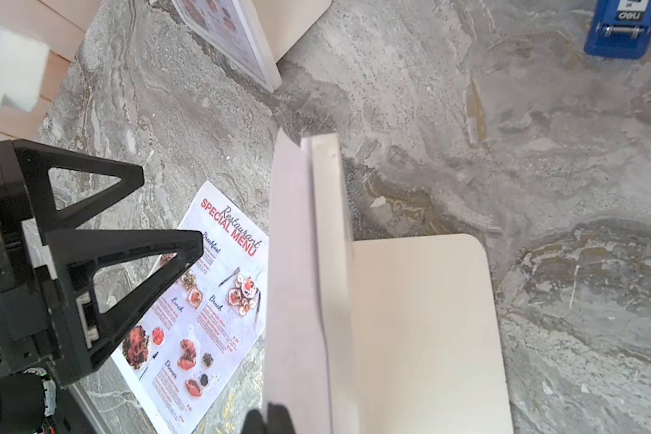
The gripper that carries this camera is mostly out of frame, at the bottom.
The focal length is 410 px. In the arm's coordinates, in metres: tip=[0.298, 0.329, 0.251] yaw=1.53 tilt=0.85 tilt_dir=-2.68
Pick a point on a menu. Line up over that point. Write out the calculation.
Menu: pixel (190, 342)
Where the gripper would land: (428, 353)
Error right in the picture ≈ -0.219 m
Error up in the picture ≈ -0.001 m
Picture right, in the arm's axes = (cos(yaw), sin(yaw)) = (cos(1.53), sin(1.53)) = (0.041, 0.999)
Picture up, in the arm's axes = (-sin(yaw), cos(yaw)) = (-0.999, 0.041)
Move = error right · picture right + error up · picture up = -0.219 · (0.041, 0.999) + (-0.001) · (-0.999, 0.041) = (-0.008, -0.219) m
Target = tip + move = (0.298, 0.329) + (-0.008, -0.219) = (0.290, 0.110) m
Distance to move = √((-0.008)² + (-0.219)²) = 0.219 m
Lined up before moving (within 0.02 m)? 0.219 ≥ 0.02, so no
